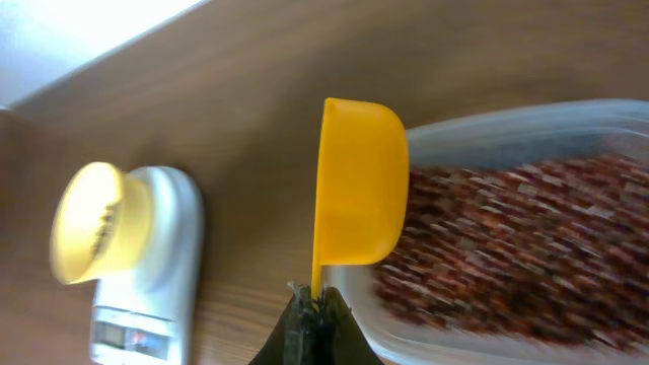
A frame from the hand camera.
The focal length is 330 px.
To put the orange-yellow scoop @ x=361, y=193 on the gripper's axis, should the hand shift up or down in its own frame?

up

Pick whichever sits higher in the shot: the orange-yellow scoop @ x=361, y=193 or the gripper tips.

the orange-yellow scoop @ x=361, y=193

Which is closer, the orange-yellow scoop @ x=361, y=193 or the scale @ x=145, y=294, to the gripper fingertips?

orange-yellow scoop

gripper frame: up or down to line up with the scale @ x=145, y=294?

down

